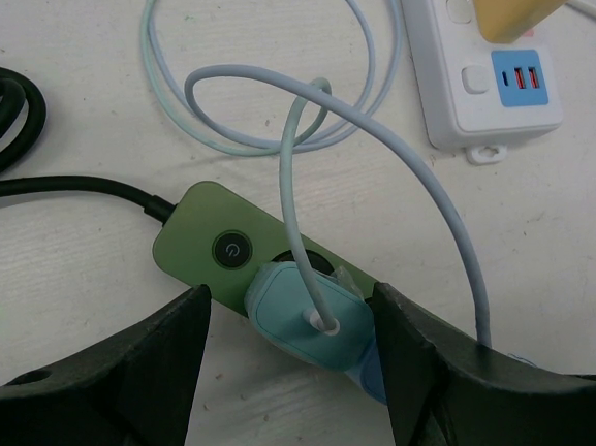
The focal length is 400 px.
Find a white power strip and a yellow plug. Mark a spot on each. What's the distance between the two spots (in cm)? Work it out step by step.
White power strip: pixel (488, 94), depth ≈ 22.1 cm
Yellow plug: pixel (510, 1), depth ≈ 20.2 cm
Offset across the image ≈ 4.1 cm
Depth offset = 22.1 − 20.2 = 1.9 cm
Distance = √(offset across the image² + depth offset²) = √(4.1² + 1.9²) = 4.5 cm
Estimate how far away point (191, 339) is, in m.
0.122
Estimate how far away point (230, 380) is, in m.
0.197
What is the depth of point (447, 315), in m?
0.232
